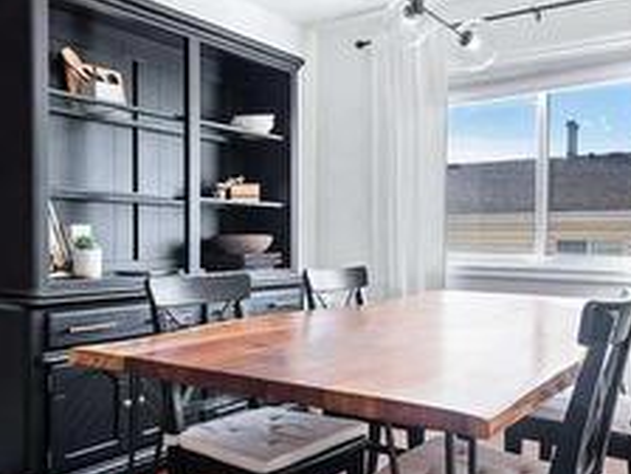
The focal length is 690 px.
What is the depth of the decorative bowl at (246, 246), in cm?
352.0
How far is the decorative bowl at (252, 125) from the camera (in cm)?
359.8
